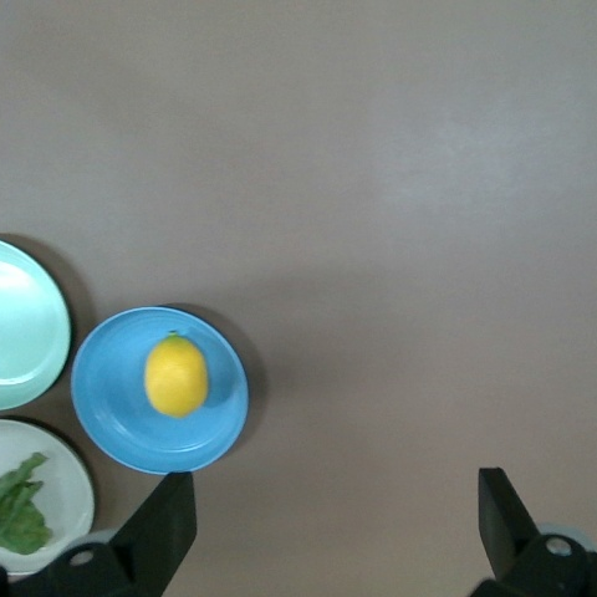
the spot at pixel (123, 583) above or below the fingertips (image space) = below
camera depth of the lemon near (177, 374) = 19.2 inches
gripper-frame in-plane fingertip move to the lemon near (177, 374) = left 7.2 inches, down 2.1 inches
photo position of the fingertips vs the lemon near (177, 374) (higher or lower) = lower
